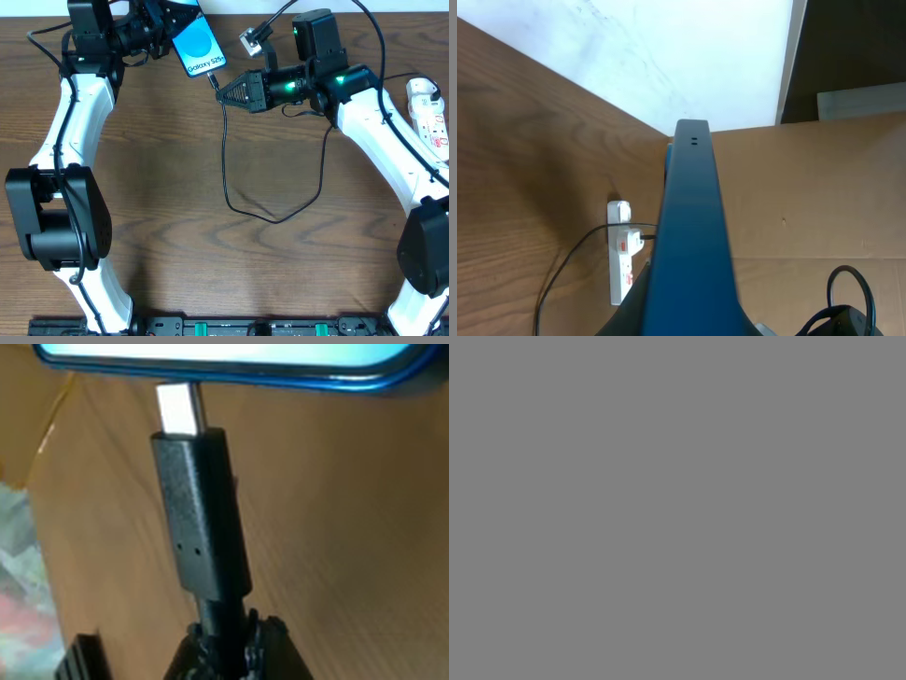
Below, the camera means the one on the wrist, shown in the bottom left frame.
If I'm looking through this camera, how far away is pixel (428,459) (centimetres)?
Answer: About 36.7 cm from the camera.
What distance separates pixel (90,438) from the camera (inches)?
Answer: That's 30.1 in.
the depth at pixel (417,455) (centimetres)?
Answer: Roughly 37.4 cm.
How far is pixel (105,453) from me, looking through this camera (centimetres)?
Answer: It's 72.1 cm away.
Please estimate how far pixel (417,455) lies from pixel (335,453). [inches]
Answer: My estimate is 2.6 in.
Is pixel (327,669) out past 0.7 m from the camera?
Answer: Nope
